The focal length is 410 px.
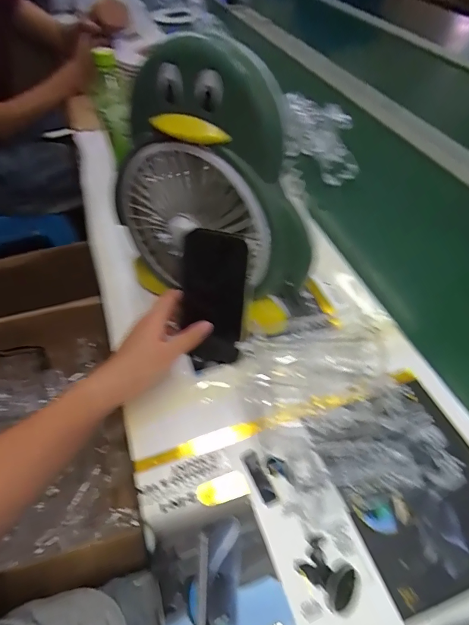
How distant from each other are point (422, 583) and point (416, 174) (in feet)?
2.339

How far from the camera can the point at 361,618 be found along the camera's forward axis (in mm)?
311

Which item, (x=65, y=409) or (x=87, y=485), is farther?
(x=87, y=485)

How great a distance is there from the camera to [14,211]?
120.2 cm

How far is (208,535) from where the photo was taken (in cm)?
35.1

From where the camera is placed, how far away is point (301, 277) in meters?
0.445

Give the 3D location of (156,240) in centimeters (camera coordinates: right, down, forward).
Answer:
(-9.1, -8.4, 47.4)

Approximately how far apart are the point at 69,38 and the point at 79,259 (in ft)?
2.052

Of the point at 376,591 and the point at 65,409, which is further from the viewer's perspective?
the point at 65,409

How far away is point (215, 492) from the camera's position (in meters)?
0.377

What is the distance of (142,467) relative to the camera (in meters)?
0.391

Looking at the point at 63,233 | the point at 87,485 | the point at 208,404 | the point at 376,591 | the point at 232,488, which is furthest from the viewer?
the point at 63,233

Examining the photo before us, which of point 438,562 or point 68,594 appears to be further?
point 68,594

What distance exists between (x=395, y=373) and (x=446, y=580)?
19.0cm

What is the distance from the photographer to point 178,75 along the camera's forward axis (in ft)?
1.123

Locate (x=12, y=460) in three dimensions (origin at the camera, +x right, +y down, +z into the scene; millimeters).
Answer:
(-215, 143, 388)

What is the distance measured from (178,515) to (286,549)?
0.324 feet

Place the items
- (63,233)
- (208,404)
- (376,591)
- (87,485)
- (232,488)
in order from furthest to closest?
(63,233)
(87,485)
(208,404)
(232,488)
(376,591)

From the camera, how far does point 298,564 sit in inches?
13.27

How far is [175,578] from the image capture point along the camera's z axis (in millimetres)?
333

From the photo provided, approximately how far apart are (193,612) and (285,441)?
0.157 meters

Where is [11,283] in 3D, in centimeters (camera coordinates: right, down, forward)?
(-69.2, -9.1, 125.1)

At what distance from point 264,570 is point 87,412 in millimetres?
217
